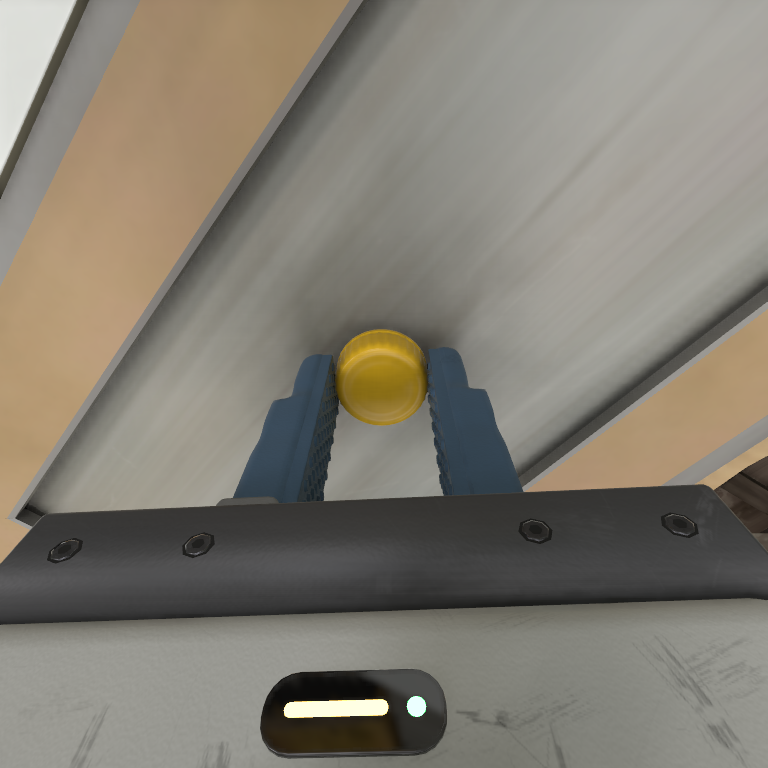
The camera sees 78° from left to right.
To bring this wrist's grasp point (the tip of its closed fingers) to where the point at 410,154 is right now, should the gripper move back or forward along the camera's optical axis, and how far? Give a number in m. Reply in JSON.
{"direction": "back", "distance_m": 0.023}

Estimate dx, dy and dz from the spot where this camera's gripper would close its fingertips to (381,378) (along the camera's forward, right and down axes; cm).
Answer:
(-1.2, 0.0, 0.1)

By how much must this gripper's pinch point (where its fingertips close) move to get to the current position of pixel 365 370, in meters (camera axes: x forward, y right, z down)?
(-0.014, -0.005, -0.002)

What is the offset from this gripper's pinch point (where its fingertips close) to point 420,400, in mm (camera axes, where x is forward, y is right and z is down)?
(-8, 13, 8)

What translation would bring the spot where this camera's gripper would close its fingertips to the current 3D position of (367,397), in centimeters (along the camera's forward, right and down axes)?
(-0.9, -0.5, 0.7)

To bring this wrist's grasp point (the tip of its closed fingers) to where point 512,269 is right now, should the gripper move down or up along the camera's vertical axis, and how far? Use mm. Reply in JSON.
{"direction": "up", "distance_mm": 36}

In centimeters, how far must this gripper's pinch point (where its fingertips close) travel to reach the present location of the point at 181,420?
8.5

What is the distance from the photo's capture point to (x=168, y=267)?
0.149m

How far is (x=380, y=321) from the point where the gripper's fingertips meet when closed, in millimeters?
20

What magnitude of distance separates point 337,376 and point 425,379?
0.029 meters

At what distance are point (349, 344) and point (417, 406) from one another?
0.101ft

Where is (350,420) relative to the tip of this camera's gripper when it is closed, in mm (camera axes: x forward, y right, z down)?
(23, -13, 17)

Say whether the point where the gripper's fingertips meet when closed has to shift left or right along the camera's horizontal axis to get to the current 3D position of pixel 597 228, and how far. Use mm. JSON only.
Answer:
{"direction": "right", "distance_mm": 69}

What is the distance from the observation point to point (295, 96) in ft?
0.413

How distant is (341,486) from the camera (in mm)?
204

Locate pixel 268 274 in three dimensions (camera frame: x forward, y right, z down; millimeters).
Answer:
(159, -39, -37)

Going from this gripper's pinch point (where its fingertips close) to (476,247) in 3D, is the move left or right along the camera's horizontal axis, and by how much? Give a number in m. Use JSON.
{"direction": "right", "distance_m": 0.031}

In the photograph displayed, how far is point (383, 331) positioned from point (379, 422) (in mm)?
31

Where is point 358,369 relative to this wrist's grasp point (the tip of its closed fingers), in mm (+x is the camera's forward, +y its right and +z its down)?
(-14, -7, -2)

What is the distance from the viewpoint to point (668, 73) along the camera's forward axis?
130mm
